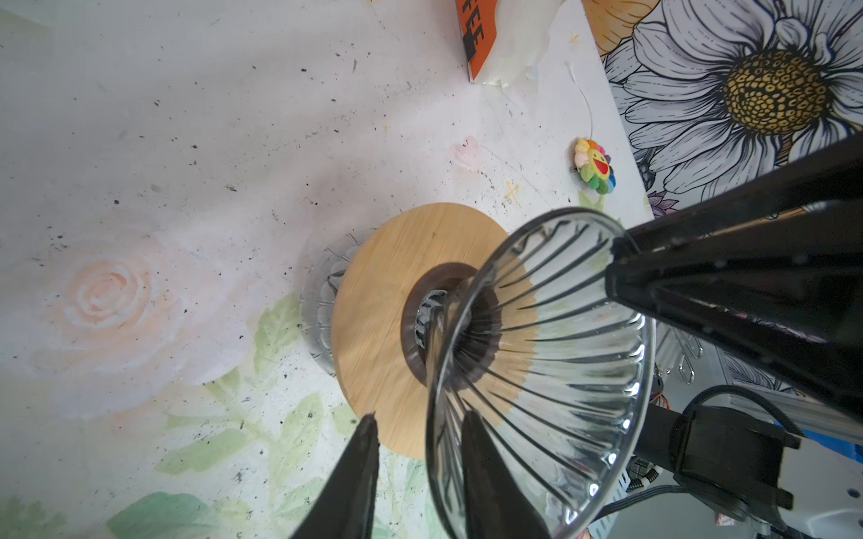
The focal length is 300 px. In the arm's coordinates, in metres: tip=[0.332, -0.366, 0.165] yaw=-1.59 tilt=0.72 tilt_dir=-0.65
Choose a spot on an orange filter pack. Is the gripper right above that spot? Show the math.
Orange filter pack: at (477, 42)
Where the gripper would land: (418, 434)
Offset right in the image: about 0.127 m
Offset up in the image: about 0.258 m
Image right, in the arm's axes = (cos(yaw), sin(yaw)) = (cos(-1.59), sin(-1.59)) = (-0.019, -1.000)
Image up, in the arm's axes = (-sin(yaw), cos(yaw)) = (1.000, -0.019)
Move = offset right * image right + offset up * image up = 0.127 * (-0.019, -1.000) + 0.258 * (1.000, -0.019) = (0.256, -0.132) m
Goal = tip + move = (0.332, -0.366) + (0.256, -0.132) = (0.588, -0.498) m
Length of the move = sqrt(0.256^2 + (-0.132)^2) = 0.288 m
Lined up (within 0.02 m)? 0.288 >= 0.02, so no
